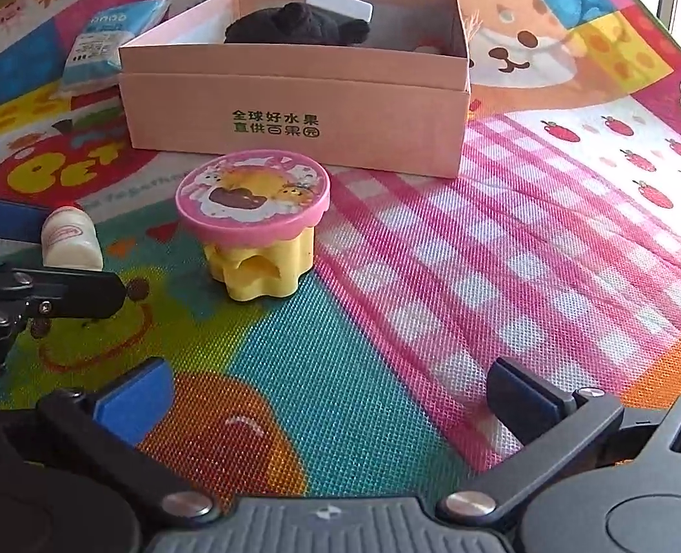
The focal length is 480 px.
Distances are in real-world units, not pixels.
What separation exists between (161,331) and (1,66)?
466mm

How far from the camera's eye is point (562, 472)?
0.225 feet

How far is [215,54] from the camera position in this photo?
8.91 inches

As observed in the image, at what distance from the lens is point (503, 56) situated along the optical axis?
414mm

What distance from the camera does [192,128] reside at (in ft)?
0.85

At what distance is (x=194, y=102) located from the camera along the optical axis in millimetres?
247

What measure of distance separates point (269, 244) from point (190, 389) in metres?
0.06

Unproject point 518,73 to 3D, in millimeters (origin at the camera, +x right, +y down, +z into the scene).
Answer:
(169, -189, 402)

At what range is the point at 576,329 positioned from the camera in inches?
6.81

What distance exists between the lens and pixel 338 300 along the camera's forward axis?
186mm

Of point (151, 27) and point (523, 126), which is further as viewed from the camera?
point (151, 27)

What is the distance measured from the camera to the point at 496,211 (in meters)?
0.23

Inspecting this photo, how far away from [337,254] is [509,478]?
0.15 m

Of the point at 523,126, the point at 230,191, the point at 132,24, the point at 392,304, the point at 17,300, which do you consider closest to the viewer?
the point at 17,300

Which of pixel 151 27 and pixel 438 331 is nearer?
pixel 438 331

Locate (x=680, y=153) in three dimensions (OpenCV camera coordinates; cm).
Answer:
(29.8, -10.3, 33.4)

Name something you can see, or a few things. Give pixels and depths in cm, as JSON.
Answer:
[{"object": "mat", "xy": [451, 303], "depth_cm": 18.3}, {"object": "pink-lidded cup", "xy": [257, 223], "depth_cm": 15.1}]

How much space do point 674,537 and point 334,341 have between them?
134 mm
